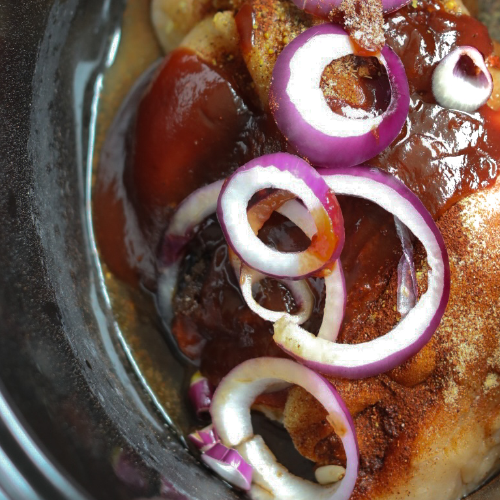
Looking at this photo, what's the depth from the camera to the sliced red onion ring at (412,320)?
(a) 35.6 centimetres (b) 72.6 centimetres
(a)
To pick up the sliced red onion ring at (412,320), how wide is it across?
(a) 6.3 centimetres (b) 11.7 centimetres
(a)
